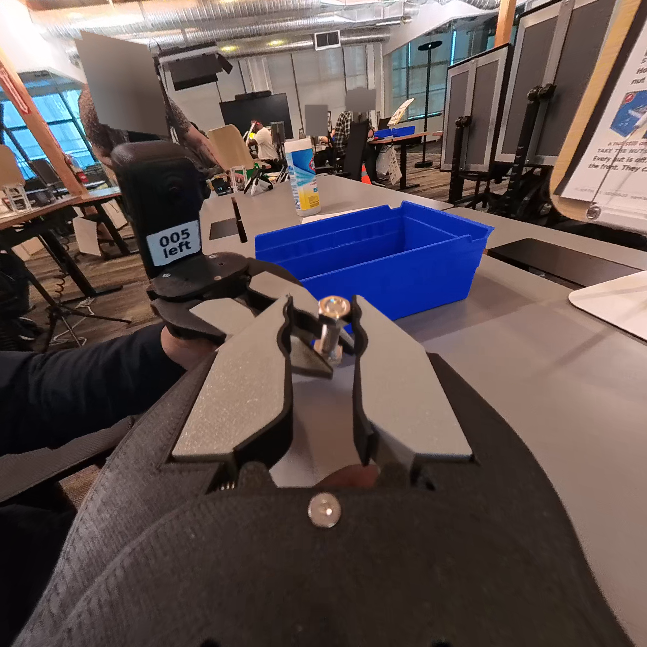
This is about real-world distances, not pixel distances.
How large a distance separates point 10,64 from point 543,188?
231.79 inches

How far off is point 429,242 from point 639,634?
423 millimetres

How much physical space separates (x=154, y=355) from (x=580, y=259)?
2.037ft

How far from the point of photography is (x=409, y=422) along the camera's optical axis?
0.07 meters

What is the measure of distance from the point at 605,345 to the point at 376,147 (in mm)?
5005

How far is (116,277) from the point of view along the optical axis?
9.856ft

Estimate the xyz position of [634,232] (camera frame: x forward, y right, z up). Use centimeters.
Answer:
(25.6, 29.3, 8.6)

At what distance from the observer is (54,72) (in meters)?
4.18

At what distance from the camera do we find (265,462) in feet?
0.23

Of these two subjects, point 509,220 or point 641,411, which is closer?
point 641,411

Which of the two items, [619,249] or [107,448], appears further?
[619,249]

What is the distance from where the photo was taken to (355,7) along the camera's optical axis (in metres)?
4.96

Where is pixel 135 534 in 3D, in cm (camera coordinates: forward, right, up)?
(5.0, -3.4, -3.9)

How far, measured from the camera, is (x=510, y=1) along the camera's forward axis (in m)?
4.43

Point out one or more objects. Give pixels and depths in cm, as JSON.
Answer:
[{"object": "blue bin", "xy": [381, 266], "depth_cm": 31.1}]

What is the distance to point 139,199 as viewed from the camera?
0.17 m

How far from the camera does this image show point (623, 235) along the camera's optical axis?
160.7cm

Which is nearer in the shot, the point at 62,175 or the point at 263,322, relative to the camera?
the point at 263,322
